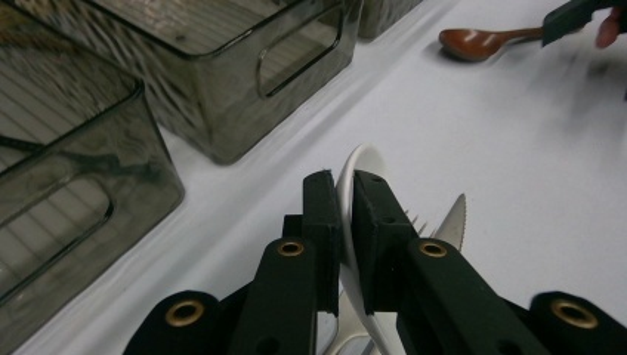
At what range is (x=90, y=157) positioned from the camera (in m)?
0.117

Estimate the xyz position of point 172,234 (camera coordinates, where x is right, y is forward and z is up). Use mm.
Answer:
(-74, 169, -31)

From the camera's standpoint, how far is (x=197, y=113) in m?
0.166

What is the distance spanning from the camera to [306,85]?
22.1 centimetres

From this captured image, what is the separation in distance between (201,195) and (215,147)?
0.029 metres

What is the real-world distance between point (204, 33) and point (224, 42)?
0.072 feet

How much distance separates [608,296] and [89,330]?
0.836 feet

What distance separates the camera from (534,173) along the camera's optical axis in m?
0.211

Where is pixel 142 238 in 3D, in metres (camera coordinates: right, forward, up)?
(-0.089, 0.167, -0.033)

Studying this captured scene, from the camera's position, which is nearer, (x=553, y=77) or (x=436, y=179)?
(x=436, y=179)

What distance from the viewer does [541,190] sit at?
20.3cm

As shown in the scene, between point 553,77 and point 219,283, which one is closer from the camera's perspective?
point 219,283

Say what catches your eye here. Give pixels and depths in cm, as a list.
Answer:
- spoon (351, 194): 10.1 cm

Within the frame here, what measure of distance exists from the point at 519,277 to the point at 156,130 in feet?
0.642

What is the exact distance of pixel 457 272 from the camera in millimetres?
62

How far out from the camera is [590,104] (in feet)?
0.847

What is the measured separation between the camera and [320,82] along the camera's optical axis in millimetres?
236
